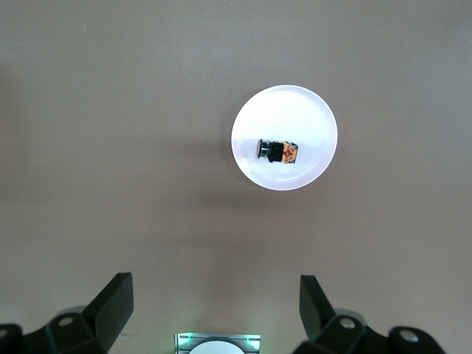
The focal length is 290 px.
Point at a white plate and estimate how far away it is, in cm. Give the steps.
Location: (285, 112)
Edges: (246, 175), (322, 99)
Size in pixels = sqrt((322 - 246)^2 + (175 - 99)^2) = 107 px
True size: about 18.6 cm
Distance from the camera = focal length * true size / size in pixels = 290 * 18.6 / 107 = 50.4 cm
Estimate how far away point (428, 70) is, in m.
0.482
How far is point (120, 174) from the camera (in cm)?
53.3
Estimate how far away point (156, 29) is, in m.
0.464
